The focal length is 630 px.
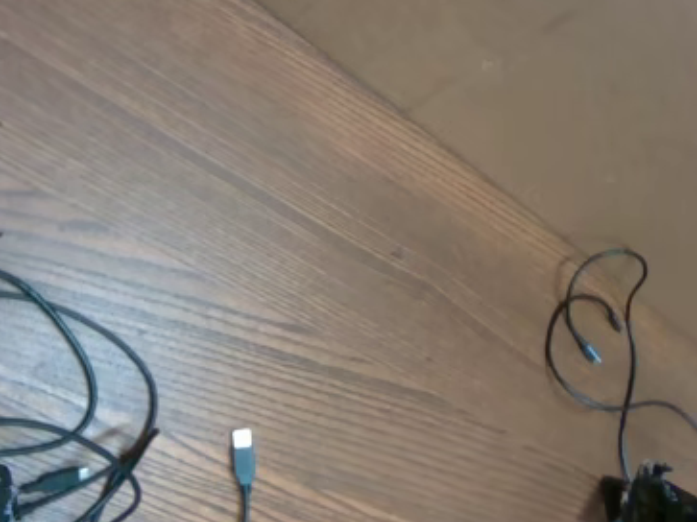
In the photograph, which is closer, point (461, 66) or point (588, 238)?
point (461, 66)

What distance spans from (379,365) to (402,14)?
31.0cm

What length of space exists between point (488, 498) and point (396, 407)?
150mm

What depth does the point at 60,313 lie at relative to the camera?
1.392ft

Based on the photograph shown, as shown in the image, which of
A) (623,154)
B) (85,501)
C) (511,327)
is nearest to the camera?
(85,501)

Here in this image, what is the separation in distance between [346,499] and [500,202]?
14.69 inches

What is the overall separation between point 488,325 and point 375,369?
161 millimetres

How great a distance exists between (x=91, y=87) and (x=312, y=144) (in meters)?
0.195

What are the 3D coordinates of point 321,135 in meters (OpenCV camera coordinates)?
(-0.026, -0.116, 0.585)

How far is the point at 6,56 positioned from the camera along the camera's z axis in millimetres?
435

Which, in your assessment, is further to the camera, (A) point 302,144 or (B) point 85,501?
(A) point 302,144

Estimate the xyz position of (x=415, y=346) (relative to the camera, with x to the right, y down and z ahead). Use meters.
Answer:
(0.065, 0.083, 0.607)

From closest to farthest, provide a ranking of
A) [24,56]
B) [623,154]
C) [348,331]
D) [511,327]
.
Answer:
[24,56] → [348,331] → [623,154] → [511,327]

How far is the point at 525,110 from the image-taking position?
23.84 inches

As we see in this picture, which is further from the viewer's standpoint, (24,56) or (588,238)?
(588,238)

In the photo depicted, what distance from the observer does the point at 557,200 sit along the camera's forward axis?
0.713m

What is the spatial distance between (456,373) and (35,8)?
0.484 m

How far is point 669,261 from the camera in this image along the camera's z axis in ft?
2.493

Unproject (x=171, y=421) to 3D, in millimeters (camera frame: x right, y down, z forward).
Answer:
(-131, 119, 456)

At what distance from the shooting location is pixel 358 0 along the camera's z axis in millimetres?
542

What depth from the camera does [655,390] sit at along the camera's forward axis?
83.6 cm

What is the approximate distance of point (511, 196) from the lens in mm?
730

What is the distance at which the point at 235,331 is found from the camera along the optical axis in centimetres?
49.9
